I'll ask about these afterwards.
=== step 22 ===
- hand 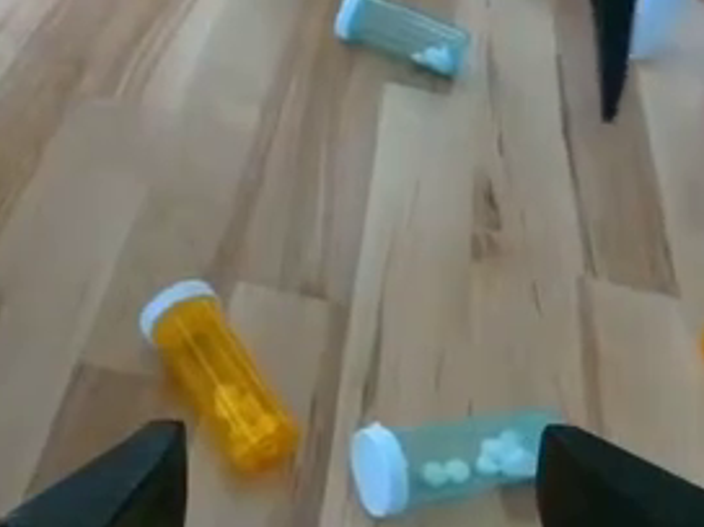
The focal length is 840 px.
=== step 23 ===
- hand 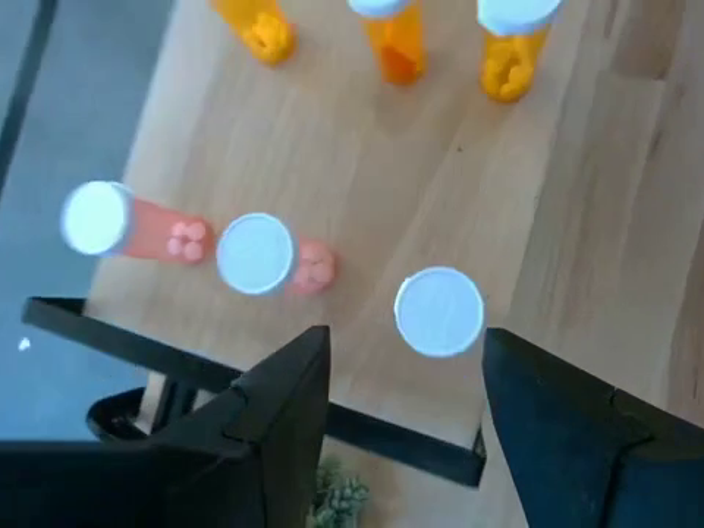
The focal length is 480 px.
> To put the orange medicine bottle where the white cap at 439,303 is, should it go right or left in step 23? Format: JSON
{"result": "right"}
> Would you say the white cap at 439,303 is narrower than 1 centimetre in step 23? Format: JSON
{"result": false}
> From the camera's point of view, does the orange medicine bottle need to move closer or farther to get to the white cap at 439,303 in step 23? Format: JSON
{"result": "closer"}
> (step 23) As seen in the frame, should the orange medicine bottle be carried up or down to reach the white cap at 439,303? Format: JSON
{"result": "down"}
